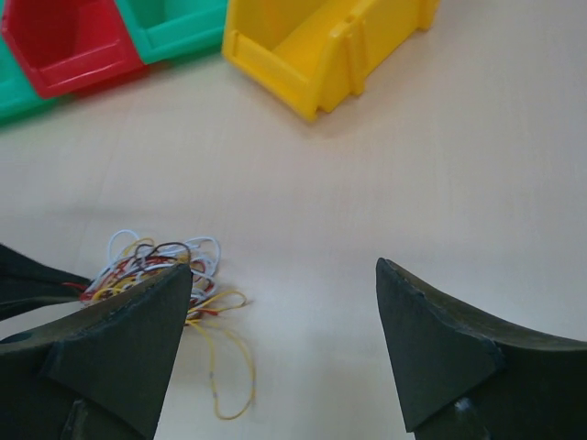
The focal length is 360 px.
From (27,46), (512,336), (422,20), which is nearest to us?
(512,336)

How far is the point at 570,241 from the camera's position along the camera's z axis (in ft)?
0.780

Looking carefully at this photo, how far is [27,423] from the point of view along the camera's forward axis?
6.2 cm

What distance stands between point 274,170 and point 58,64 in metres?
0.253

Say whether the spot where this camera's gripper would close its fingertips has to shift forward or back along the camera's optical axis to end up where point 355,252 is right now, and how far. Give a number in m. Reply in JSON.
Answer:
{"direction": "forward", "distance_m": 0.119}

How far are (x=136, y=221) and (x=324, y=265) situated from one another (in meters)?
0.176

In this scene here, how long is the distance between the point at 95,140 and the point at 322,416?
13.36 inches

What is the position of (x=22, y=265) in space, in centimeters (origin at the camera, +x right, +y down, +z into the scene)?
(-17.9, 2.8, 23.5)

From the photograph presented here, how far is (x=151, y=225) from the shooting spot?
319 millimetres

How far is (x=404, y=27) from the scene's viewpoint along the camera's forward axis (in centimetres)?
30.8

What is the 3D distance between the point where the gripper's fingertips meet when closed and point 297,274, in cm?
12.5

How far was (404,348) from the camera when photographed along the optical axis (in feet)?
0.367

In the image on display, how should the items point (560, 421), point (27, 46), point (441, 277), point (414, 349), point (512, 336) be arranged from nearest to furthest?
point (560, 421), point (512, 336), point (414, 349), point (441, 277), point (27, 46)

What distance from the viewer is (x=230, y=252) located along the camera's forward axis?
29.2 cm

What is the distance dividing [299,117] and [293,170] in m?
0.053

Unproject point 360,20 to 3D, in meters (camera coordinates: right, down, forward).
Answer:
(0.046, -0.142, 0.251)

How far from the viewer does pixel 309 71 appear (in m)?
0.336

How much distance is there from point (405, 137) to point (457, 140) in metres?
0.039

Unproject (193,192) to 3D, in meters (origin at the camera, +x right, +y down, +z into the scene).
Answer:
(-0.091, -0.026, 0.321)

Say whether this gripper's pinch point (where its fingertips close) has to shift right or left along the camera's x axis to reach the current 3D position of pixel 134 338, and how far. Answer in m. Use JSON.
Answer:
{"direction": "left", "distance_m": 0.038}

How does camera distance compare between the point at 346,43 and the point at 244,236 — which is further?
the point at 244,236

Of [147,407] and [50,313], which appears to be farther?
[50,313]

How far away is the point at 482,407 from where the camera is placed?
0.065 m

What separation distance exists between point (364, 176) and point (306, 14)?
188 millimetres

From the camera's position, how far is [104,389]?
82 mm

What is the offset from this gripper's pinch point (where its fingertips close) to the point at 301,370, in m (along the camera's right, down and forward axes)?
(0.009, 0.082, 0.098)
